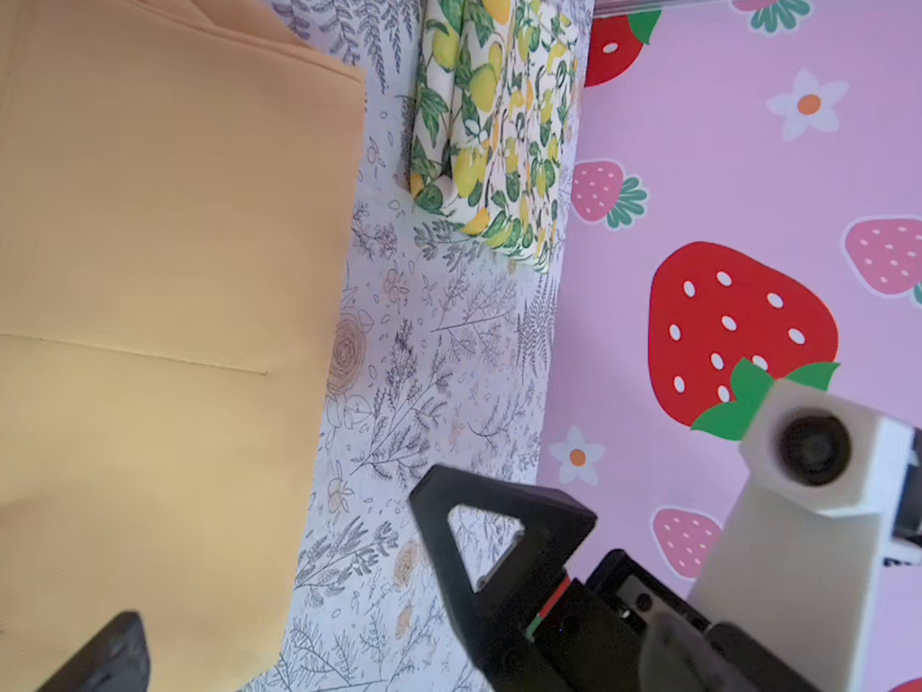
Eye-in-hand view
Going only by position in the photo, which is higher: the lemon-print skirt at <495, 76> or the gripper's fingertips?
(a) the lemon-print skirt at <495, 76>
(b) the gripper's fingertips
a
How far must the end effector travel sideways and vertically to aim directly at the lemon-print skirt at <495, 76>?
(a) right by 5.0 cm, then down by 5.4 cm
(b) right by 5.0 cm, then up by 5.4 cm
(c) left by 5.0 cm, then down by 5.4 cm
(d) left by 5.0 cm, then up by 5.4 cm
b
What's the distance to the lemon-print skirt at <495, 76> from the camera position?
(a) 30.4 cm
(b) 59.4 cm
a
